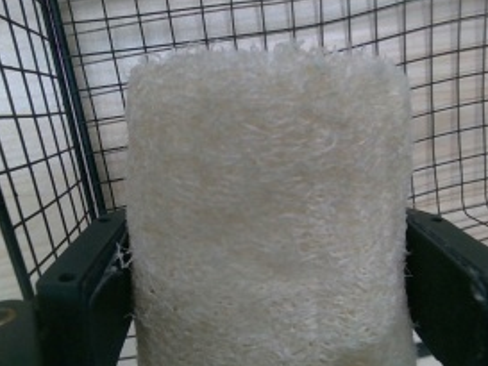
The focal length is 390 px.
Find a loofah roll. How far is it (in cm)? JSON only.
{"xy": [269, 156], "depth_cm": 6.5}
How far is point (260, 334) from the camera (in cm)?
7.0
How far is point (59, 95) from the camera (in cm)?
16.1
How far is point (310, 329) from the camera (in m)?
0.070
